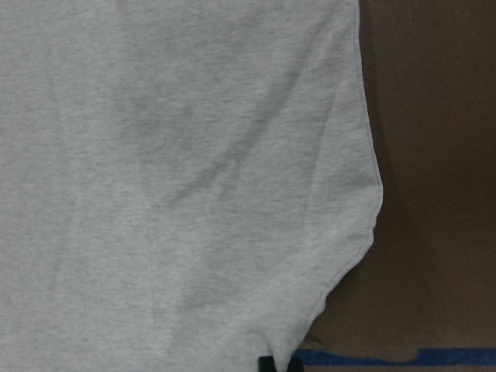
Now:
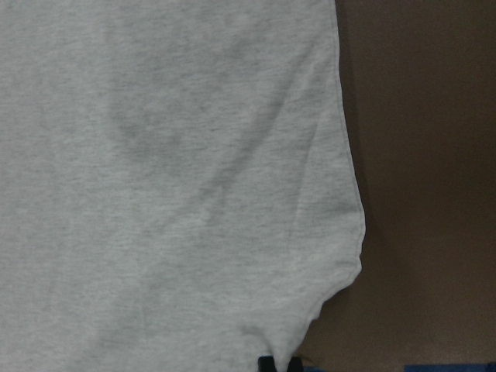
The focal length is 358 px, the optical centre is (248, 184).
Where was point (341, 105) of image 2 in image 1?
[360, 75]
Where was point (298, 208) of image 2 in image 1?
[314, 181]
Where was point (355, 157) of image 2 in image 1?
[374, 129]
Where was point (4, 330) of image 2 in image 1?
[8, 308]
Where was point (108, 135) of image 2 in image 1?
[118, 107]
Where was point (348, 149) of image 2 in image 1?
[367, 120]
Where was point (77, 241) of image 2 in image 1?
[85, 216]
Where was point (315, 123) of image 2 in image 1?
[332, 94]
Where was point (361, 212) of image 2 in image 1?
[379, 186]
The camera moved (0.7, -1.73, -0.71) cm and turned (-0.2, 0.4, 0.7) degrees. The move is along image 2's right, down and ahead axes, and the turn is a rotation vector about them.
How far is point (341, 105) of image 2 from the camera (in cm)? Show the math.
In image 1: (360, 75)
Lens distortion: small
With the camera's turn undone = (360, 75) rotated by (0.2, -0.4, -0.7) degrees = (356, 73)
Disparity in y = 73 − 105 = -32 px
Pixels from centre = 73 − 184 = -111 px
Depth = (focal length × move down − pixels from centre × move ahead) ÷ disparity = (358 × (-1.73) − (-111) × (-0.71)) ÷ (-32) = (-619.34 − 78.81) ÷ (-32) = -698.15 ÷ (-32) = 21.8 cm
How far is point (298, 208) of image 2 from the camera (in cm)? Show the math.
In image 1: (314, 181)
Lens distortion: small
With the camera's turn undone = (314, 181) rotated by (0.2, -0.4, -0.7) degrees = (311, 179)
Disparity in y = 179 − 208 = -29 px
Pixels from centre = 179 − 184 = -5 px
Depth = (focal length × move down − pixels from centre × move ahead) ÷ disparity = (358 × (-1.73) − (-5) × (-0.71)) ÷ (-29) = (-619.34 − 3.55) ÷ (-29) = -622.89 ÷ (-29) = 21.5 cm
